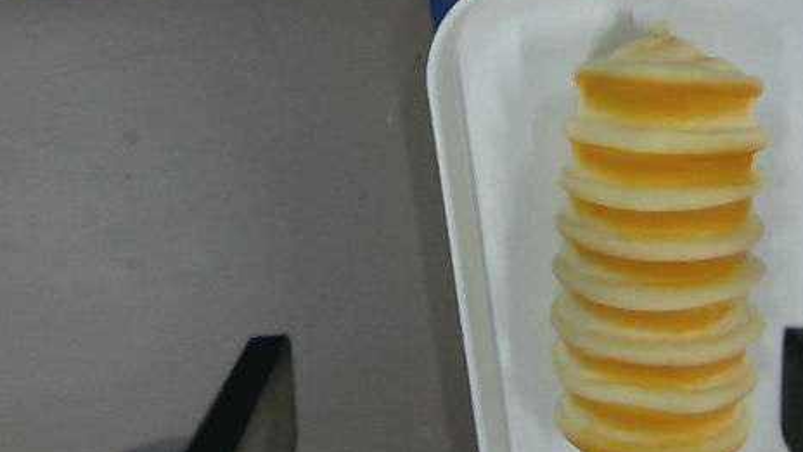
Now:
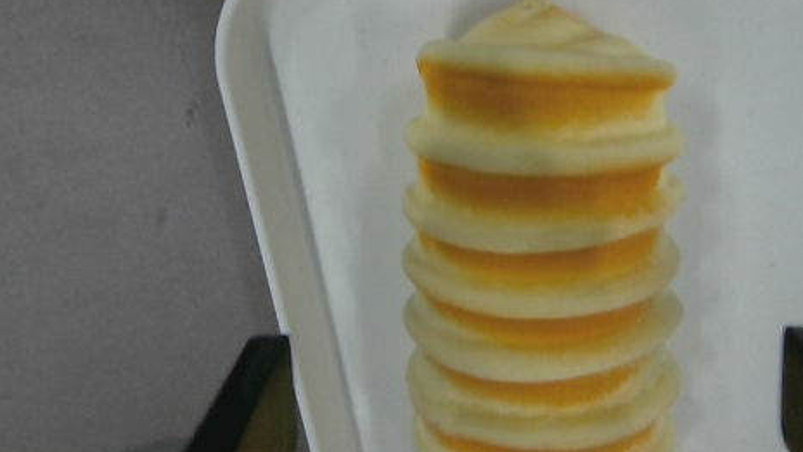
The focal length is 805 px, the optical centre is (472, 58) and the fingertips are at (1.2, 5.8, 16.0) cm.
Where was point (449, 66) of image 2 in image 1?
[604, 77]
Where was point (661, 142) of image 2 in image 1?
[755, 135]
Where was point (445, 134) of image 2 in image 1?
[601, 125]
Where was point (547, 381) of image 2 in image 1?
[671, 310]
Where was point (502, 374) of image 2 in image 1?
[637, 305]
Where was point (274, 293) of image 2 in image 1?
[456, 253]
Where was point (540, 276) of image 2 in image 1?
[669, 228]
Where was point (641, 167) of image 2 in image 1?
[742, 150]
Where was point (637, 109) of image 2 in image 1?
[739, 110]
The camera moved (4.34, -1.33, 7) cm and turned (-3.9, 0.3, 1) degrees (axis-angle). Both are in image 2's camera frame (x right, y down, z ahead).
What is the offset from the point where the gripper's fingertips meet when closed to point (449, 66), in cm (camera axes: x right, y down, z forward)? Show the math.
Match in image 1: (604, 77)
Lens distortion: small
With the camera's turn undone = (604, 77) rotated by (3.9, -0.3, -1) degrees = (600, 20)
Parallax in x = 600 - 449 = 151 px
Pixels from centre = 600 - 472 = 128 px
Depth = (focal length * move right - pixels from centre * move ahead) / parallax = (805 * 4.34 - 128 * 7) / 151 = (3493.7 - 896) / 151 = 2597.7 / 151 = 17.2 cm
Right of the camera = (x - centre x) * depth / focal length = (449 - 472) * 17.2 / 805 = -0.5 cm
Down from the camera = (y - centre y) * depth / focal length = (66 - 58) * 17.2 / 805 = 0.2 cm
From the fingertips = (right, down, depth) - fingertips = (-0.5, 0.2, 17.2) - (1.2, 5.8, 16.0) = (-1.7, -5.6, 1.2) cm
Between the fingers? no
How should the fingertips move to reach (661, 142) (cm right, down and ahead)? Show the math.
Match in image 1: (755, 135)
Lens distortion: small
With the camera's turn undone = (755, 135) rotated by (3.9, -0.3, -1) degrees = (750, 75)
Parallax in x = 750 - 661 = 89 px
Pixels from centre = 750 - 472 = 278 px
Depth = (focal length * move right - pixels from centre * move ahead) / parallax = (805 * 4.34 - 278 * 7) / 89 = (3493.7 - 1946) / 89 = 1547.7 / 89 = 17.4 cm
Right of the camera = (x - centre x) * depth / focal length = (661 - 472) * 17.4 / 805 = 4.1 cm
Down from the camera = (y - centre y) * depth / focal length = (142 - 58) * 17.4 / 805 = 1.8 cm
From the fingertips = (right, down, depth) - fingertips = (4.1, 1.8, 17.4) - (1.2, 5.8, 16.0) = (2.9, -4.0, 1.4) cm
Between the fingers? no
